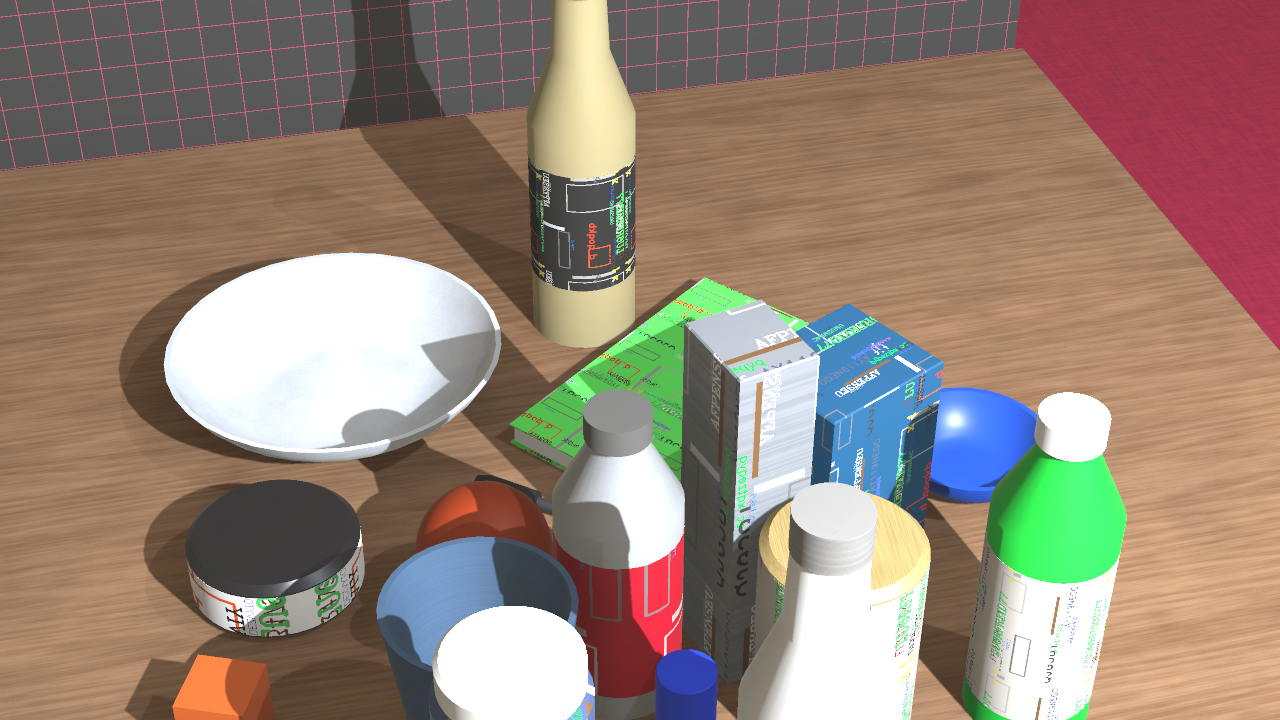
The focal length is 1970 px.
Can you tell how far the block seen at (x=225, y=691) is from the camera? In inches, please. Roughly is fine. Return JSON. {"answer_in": 35}
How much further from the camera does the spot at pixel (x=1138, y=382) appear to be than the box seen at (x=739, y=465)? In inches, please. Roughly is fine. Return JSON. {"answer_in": 11}
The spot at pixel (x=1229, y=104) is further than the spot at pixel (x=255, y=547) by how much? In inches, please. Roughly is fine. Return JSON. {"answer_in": 84}
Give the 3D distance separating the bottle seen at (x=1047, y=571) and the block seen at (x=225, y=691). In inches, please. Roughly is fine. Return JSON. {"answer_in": 14}
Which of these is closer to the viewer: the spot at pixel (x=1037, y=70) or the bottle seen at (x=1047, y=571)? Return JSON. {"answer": "bottle seen at (x=1047, y=571)"}
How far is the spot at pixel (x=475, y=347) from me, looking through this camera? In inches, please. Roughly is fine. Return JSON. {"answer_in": 43}
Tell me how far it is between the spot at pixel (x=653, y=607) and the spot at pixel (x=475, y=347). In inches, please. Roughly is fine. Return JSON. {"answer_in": 11}
